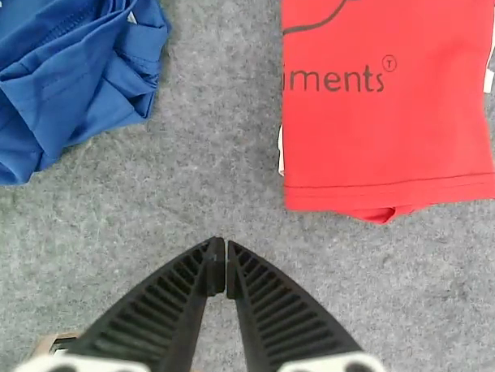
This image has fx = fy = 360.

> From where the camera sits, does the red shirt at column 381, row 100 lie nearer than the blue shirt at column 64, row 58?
no
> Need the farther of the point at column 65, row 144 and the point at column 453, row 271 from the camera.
the point at column 453, row 271
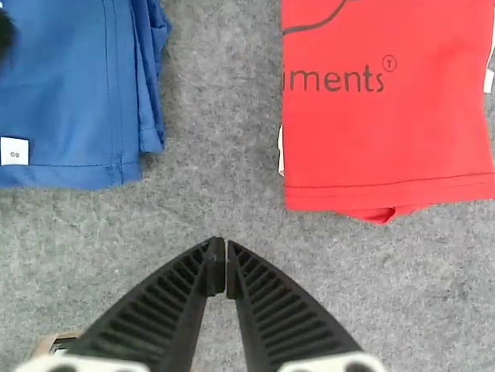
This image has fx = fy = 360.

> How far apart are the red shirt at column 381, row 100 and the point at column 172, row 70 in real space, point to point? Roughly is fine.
roughly 142 mm
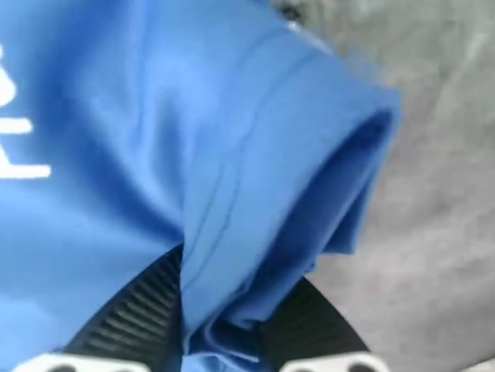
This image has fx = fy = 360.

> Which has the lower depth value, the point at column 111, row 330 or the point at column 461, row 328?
the point at column 111, row 330
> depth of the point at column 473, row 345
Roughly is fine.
roughly 142 mm
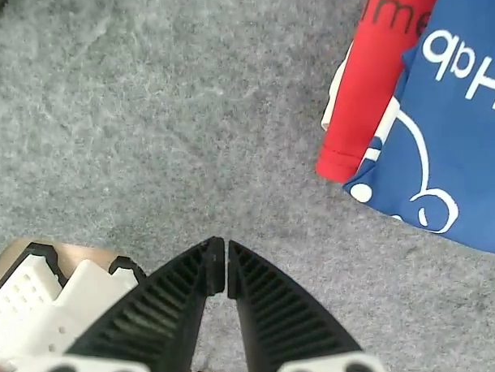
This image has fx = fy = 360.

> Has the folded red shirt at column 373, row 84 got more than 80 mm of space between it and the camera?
yes
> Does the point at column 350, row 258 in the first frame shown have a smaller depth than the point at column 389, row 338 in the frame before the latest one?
no
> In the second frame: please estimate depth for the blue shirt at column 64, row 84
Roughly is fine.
roughly 222 mm
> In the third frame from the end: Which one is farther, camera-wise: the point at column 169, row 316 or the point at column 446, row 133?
the point at column 446, row 133
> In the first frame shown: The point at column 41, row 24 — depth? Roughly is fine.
roughly 204 mm
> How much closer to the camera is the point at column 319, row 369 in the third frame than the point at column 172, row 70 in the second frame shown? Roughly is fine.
176 mm
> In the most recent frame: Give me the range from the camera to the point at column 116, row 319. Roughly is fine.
roughly 89 mm
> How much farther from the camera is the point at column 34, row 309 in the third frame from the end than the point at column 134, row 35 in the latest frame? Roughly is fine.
58 mm
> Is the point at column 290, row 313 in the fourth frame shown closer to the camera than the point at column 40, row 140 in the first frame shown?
yes
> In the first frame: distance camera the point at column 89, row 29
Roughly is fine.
roughly 199 mm
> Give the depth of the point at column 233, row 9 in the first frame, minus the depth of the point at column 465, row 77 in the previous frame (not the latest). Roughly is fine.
174 mm
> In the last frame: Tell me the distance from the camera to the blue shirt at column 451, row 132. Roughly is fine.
roughly 166 mm
